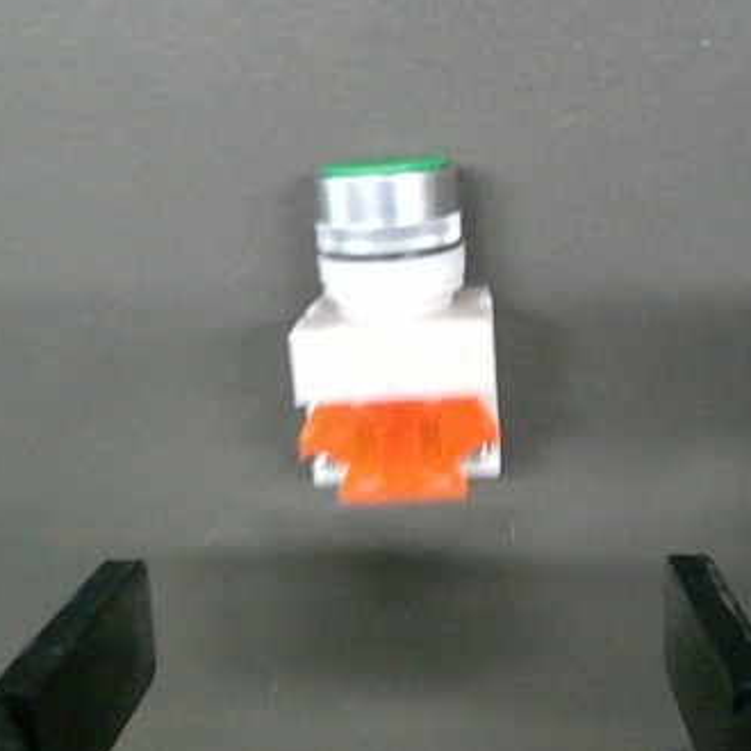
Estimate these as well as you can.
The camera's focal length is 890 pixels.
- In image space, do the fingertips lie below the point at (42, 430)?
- yes
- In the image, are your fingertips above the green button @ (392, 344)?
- no
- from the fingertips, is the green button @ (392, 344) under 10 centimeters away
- yes
